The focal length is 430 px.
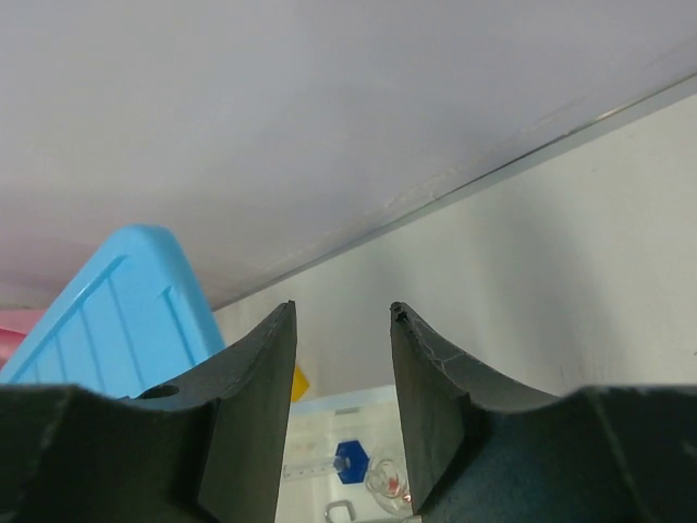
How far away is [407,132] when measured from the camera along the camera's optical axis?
48.6cm

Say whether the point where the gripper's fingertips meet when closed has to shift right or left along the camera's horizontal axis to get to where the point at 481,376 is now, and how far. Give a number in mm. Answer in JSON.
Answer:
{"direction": "right", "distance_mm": 28}

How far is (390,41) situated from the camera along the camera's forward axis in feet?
1.25

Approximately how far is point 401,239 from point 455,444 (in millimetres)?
556

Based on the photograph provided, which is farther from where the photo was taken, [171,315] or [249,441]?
[171,315]

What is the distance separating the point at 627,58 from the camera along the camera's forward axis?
422 millimetres

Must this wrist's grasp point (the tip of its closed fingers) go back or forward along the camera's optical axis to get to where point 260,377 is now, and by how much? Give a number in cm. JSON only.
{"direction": "back", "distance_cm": 6.2}

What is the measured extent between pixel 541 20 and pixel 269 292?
573mm

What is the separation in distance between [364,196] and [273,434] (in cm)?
50.9

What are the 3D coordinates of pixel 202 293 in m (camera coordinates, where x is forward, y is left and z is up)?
(0.272, 0.094, -0.020)

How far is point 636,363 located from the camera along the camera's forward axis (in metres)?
0.40

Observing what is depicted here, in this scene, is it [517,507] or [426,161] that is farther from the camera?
[426,161]

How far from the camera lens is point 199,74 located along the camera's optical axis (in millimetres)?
389

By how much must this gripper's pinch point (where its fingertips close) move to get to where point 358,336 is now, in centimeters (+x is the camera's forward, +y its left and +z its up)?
(46.6, -1.7, -8.9)

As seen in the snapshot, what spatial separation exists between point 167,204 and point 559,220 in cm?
48.7

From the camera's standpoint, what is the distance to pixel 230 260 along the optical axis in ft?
2.36

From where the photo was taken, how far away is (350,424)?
582mm

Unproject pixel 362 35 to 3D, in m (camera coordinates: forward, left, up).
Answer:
(0.371, -0.012, 0.200)

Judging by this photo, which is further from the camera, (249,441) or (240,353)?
(240,353)

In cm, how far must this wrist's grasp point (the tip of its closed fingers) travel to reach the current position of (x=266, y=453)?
6.5

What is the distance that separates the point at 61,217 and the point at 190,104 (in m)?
0.29

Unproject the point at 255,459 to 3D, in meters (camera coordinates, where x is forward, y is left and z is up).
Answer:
(0.081, 0.018, -0.038)

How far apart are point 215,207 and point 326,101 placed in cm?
23.2

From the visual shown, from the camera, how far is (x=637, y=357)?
0.40 meters

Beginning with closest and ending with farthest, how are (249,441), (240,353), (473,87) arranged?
(249,441)
(240,353)
(473,87)

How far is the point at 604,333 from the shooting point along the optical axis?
0.42 meters

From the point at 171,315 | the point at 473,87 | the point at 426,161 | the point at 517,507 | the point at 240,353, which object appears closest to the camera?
the point at 517,507
